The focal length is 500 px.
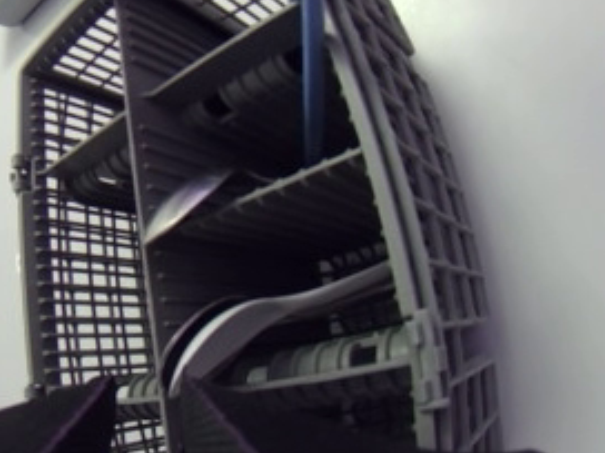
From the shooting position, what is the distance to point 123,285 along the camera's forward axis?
221 mm

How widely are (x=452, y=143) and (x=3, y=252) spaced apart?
40.4cm

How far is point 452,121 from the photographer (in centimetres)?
22.3

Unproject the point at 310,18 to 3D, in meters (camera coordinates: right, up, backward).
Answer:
(0.004, 0.048, -0.111)

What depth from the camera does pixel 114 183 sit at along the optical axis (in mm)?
205

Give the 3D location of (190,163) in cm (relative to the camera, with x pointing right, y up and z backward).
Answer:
(-3.8, 2.2, -17.0)

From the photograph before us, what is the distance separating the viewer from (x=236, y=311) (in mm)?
137

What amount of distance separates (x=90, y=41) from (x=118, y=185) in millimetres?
71

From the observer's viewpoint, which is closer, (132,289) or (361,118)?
(361,118)

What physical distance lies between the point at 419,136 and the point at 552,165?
8.0 cm

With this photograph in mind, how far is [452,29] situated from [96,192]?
185 mm

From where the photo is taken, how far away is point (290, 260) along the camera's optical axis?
0.684 ft

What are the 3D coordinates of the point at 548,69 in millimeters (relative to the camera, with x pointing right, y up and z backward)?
(115, 68, -200)

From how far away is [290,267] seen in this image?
20.8 cm

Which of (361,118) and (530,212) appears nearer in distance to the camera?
(361,118)

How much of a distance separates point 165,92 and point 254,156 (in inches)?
2.11

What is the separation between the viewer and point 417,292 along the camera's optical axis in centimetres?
10.5

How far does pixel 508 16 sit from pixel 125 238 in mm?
214

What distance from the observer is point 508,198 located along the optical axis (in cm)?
20.6

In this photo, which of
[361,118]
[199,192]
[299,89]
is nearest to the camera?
[361,118]

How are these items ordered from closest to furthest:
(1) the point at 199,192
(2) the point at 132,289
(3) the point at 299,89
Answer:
(1) the point at 199,192 < (3) the point at 299,89 < (2) the point at 132,289

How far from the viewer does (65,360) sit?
183mm

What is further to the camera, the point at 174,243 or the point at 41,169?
the point at 41,169
